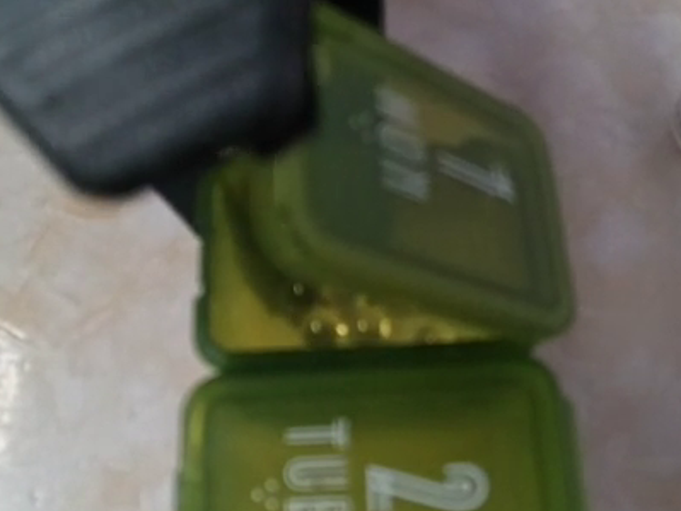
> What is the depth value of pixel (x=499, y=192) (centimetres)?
9.1cm
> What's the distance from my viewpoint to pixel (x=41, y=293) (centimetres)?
20.7cm
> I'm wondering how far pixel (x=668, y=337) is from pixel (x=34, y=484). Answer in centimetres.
15.0cm
